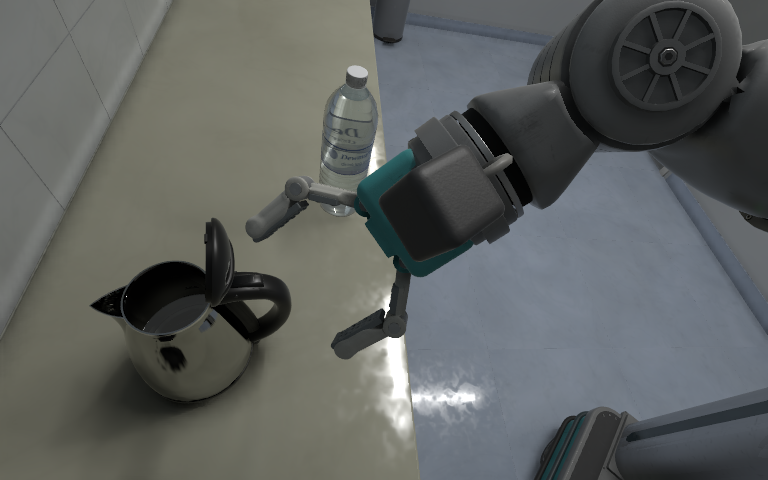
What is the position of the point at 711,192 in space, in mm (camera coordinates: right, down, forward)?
(158, -23, 185)

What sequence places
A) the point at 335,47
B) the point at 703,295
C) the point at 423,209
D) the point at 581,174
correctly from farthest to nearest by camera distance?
the point at 581,174, the point at 703,295, the point at 335,47, the point at 423,209

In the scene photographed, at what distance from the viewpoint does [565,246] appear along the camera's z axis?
2051 millimetres

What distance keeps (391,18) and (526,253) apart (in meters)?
1.974

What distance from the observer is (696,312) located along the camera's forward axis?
6.419ft

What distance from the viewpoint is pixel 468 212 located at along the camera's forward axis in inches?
4.01

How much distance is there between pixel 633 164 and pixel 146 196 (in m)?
2.873

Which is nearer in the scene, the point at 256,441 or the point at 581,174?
the point at 256,441

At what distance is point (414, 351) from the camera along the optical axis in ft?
5.126

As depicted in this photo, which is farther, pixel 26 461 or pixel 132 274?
pixel 132 274

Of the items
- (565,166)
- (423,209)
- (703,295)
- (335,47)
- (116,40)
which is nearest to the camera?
(423,209)

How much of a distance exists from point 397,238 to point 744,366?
2.433m

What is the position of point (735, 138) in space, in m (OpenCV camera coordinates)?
(0.139, -0.040, 0.152)

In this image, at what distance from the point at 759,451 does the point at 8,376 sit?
1.363 meters

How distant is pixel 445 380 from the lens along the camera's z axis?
4.979ft

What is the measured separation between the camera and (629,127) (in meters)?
0.153

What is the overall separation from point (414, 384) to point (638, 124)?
146.5 centimetres

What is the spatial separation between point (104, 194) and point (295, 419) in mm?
552

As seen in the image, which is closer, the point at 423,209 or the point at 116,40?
the point at 423,209

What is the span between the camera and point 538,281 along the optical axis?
1.884m

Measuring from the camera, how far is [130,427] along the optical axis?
524 millimetres

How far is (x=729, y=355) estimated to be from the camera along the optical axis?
1.841 meters

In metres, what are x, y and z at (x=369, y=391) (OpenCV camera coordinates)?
(-0.023, 0.240, 0.609)
